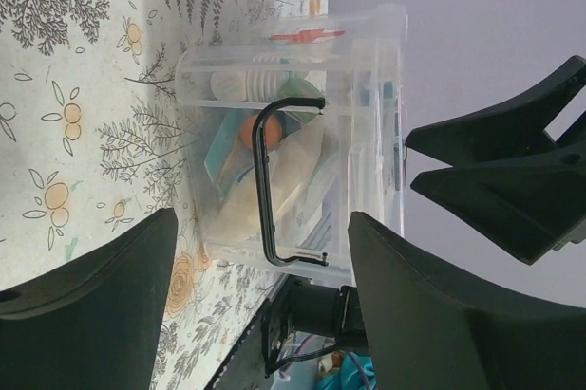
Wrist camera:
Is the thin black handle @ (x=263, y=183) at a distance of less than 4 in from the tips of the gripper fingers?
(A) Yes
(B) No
A
